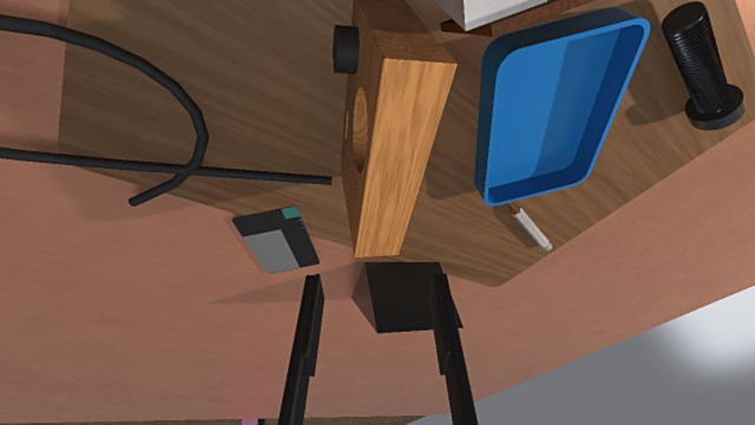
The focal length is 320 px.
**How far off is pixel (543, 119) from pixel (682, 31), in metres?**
0.084

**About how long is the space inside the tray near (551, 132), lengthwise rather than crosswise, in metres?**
0.125

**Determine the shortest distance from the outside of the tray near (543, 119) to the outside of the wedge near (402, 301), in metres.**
0.112

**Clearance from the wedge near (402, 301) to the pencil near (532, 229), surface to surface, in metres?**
0.095

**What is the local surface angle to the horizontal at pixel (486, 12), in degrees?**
0

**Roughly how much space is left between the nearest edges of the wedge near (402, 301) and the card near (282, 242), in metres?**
0.047

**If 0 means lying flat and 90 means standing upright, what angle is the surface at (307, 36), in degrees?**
0

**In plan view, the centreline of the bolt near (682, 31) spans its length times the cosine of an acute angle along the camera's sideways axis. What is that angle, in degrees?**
40

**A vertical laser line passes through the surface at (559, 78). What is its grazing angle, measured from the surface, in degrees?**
90

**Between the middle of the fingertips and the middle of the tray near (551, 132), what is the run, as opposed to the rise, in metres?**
0.145

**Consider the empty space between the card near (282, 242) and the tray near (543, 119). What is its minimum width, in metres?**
0.151

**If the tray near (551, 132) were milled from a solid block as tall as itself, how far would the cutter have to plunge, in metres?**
0.019

